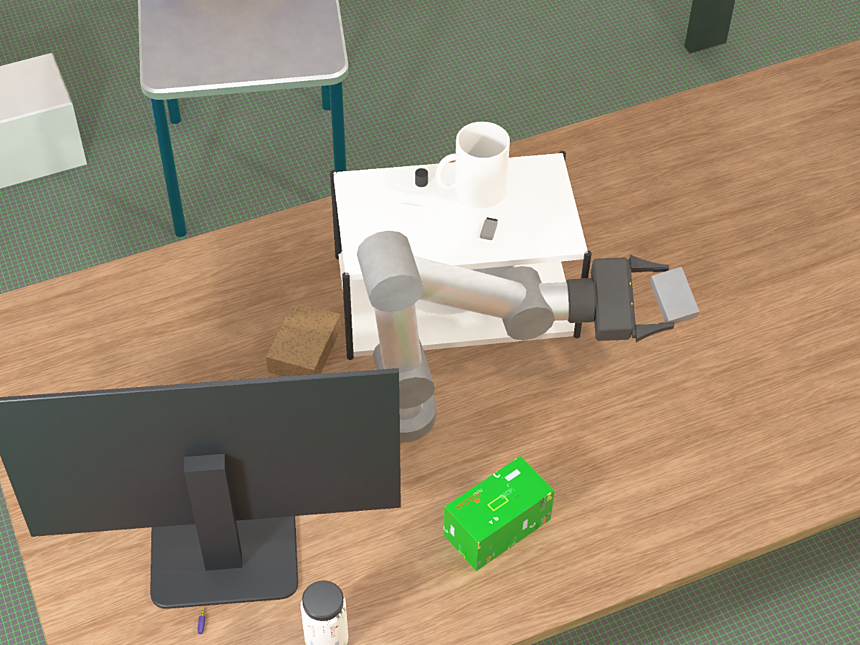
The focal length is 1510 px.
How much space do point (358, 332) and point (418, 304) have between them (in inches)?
4.63

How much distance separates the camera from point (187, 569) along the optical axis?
7.444 feet

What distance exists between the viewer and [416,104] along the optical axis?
380.0 centimetres

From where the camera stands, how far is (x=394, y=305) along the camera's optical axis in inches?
85.12

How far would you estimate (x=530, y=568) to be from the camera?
7.499 feet

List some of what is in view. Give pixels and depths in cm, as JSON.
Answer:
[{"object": "jar", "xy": [324, 614], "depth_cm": 209.6}, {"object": "block", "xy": [674, 296], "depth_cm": 236.7}]

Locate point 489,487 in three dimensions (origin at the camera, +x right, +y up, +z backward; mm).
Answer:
(89, -249, -2275)

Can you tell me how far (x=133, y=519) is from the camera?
2186mm

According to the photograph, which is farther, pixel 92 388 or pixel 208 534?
pixel 92 388

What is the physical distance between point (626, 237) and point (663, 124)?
1.008ft

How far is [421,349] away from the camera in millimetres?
2365

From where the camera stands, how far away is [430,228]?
7.981 ft

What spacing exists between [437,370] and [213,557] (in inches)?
20.08

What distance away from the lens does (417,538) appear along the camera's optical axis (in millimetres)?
2317

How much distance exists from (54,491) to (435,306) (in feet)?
2.502

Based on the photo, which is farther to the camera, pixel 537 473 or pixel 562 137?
pixel 562 137

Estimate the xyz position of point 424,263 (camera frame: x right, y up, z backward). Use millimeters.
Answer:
(-8, 86, -2187)
